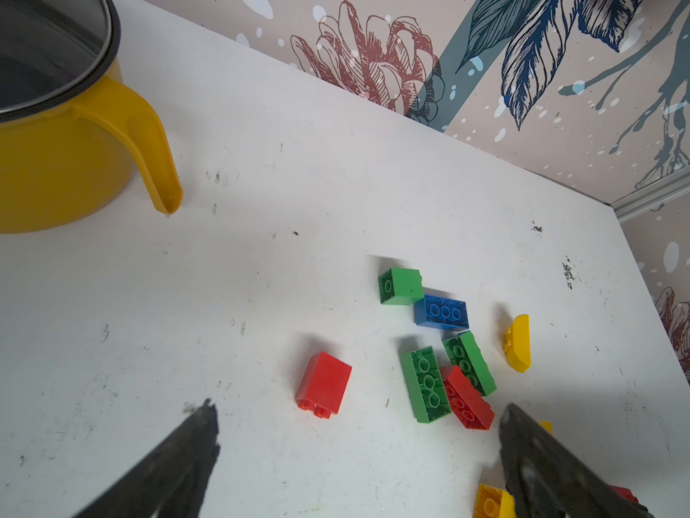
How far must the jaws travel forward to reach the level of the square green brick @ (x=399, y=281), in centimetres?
~21.0 cm
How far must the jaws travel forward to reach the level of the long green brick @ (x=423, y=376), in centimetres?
~15.2 cm
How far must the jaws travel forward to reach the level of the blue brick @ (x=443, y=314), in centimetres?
~22.0 cm
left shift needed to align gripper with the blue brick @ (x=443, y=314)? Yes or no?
No
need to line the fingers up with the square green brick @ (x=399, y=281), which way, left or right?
Right
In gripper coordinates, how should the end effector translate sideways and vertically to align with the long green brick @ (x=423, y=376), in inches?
2.7 in to the right; 6.1 in down
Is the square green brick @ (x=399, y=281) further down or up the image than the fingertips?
Up
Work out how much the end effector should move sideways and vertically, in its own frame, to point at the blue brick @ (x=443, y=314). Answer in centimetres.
10.5 cm to the right; 13.2 cm down
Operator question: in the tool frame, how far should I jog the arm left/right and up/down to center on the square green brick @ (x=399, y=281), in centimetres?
4.8 cm to the right; 8.3 cm down
